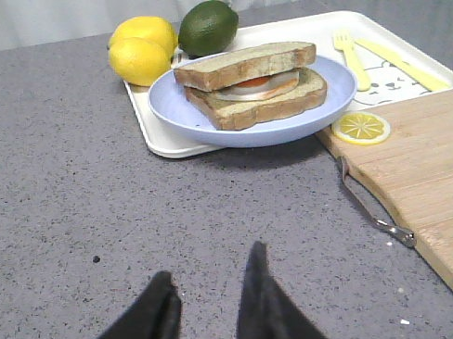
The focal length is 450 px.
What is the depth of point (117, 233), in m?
0.398
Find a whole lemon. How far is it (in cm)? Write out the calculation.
Position in the image: (138, 59)
Opposite edges: (119, 75), (156, 43)
Apparent size = √((156 - 119)² + (75 - 43)²) = 49 px
True size ≈ 6.0 cm
Distance from the camera = focal length × true size / apparent size = 450 × 6.0 / 49 = 55.1 cm
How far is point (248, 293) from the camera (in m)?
0.122
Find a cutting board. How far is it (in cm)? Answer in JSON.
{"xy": [440, 175], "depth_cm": 41.5}
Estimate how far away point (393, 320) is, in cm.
32.3
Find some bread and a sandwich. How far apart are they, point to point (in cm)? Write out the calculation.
Bread: at (226, 69), depth ≈ 43.8 cm
Sandwich: at (248, 87), depth ≈ 47.0 cm
Offset in the image plane ≈ 2.5 cm
Depth offset = 47.0 - 43.8 = 3.2 cm
Total distance = √(offset in the image plane² + depth offset²) = √(2.5² + 3.2²) = 4.1 cm
